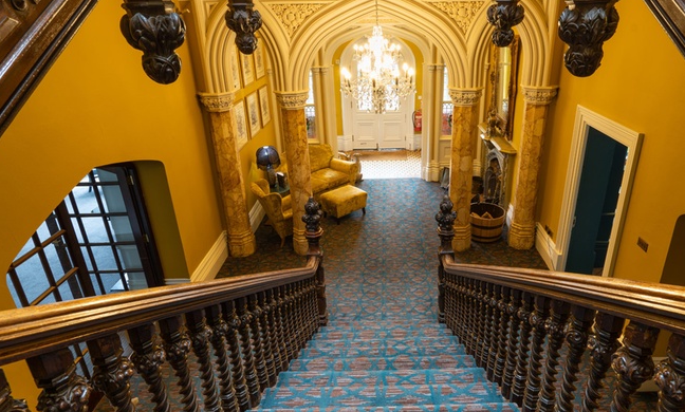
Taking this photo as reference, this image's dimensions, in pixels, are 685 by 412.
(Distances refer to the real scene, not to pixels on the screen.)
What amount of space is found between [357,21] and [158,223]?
14.9 ft

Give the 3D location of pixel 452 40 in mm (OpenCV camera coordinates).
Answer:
(1697, -2534, 6624)

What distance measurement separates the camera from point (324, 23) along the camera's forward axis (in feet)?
21.3

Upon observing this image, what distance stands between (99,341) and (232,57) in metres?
6.56

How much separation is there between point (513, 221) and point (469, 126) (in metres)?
1.73

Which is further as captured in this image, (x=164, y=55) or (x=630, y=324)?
(x=164, y=55)

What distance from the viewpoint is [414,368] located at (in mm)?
3313

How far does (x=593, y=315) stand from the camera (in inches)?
50.3

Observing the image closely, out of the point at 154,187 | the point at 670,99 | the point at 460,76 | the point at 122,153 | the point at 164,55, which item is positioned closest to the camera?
the point at 164,55

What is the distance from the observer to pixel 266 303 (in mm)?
2723

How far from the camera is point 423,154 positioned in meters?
10.8

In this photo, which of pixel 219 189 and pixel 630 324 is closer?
pixel 630 324

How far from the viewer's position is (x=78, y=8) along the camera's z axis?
1355mm

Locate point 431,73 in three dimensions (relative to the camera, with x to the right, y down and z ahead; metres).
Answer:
(2.06, -3.04, 9.98)

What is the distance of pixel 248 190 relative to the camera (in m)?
8.34

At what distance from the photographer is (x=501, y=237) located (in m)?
7.75

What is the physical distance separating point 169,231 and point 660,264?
5331mm

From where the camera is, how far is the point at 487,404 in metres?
2.13

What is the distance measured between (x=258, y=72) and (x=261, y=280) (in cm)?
732

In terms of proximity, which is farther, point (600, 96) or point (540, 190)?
point (540, 190)

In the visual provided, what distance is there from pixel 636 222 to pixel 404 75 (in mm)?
5079

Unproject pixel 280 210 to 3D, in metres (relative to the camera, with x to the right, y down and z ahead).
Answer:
(-1.02, 0.07, 7.72)

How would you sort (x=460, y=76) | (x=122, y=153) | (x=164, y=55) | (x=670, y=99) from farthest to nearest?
(x=460, y=76) > (x=122, y=153) > (x=670, y=99) > (x=164, y=55)
